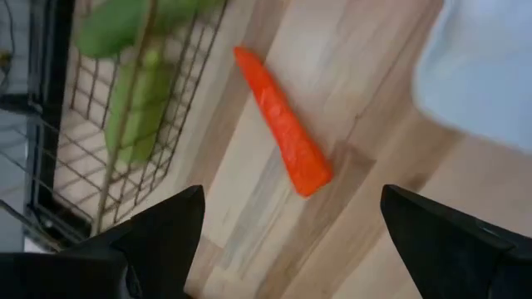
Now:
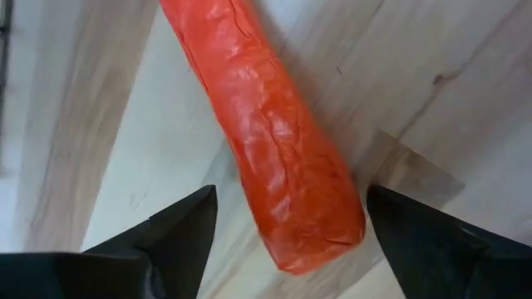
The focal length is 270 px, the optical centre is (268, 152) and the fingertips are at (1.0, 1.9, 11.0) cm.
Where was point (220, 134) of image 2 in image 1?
[272, 147]
